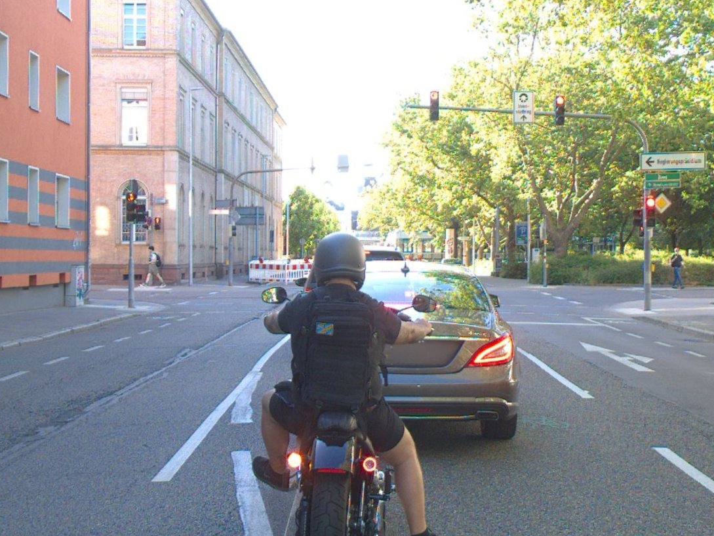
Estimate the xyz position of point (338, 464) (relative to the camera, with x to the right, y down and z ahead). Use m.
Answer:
(-0.07, 0.78, 4.41)

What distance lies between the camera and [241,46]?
64.4m

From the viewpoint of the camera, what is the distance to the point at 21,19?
2547cm

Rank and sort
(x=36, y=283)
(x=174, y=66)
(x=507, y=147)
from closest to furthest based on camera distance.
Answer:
(x=36, y=283), (x=174, y=66), (x=507, y=147)

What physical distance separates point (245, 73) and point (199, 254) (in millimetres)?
20154

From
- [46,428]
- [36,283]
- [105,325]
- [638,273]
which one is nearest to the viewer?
[46,428]

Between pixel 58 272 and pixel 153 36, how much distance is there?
2227 centimetres

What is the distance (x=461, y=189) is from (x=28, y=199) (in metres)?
48.7

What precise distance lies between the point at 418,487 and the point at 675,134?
4652 centimetres

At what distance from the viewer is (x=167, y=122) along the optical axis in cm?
4835

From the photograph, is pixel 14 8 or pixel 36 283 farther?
pixel 36 283

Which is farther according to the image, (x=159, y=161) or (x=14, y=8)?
(x=159, y=161)

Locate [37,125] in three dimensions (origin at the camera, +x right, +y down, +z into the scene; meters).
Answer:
(-7.98, -3.39, 26.72)

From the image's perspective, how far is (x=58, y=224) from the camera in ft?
96.3

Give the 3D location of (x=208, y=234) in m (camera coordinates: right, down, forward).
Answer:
(-8.06, -1.75, 57.72)

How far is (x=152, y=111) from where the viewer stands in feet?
159

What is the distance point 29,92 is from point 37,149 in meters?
1.38

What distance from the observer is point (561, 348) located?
17.9 meters

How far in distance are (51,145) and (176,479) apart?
2216 centimetres

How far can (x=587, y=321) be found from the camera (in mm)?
24930

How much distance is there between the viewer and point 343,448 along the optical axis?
454cm

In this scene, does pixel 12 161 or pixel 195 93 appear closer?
pixel 12 161

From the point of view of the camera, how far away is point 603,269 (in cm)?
5299
